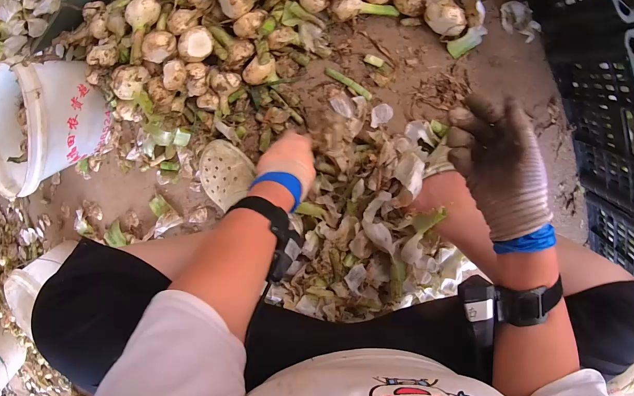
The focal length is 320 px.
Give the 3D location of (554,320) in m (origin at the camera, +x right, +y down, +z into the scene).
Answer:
(0.224, 0.113, 0.224)

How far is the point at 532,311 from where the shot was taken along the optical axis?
0.737ft

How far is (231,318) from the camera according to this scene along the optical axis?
264mm

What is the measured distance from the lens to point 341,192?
51.9cm

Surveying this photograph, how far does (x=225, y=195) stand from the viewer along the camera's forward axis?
0.521m

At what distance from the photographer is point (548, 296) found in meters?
0.226

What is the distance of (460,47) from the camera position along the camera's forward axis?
461 mm

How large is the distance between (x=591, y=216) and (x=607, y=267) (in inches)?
13.36

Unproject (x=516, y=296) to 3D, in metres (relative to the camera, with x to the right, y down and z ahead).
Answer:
(0.180, 0.087, 0.239)

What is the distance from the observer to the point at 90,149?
53.0 centimetres

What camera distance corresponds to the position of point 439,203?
0.443 m

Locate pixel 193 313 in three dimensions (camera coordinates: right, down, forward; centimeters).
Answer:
(-9.5, 8.6, 22.1)

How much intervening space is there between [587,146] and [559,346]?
0.426 m

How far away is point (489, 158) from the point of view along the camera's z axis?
27.7cm
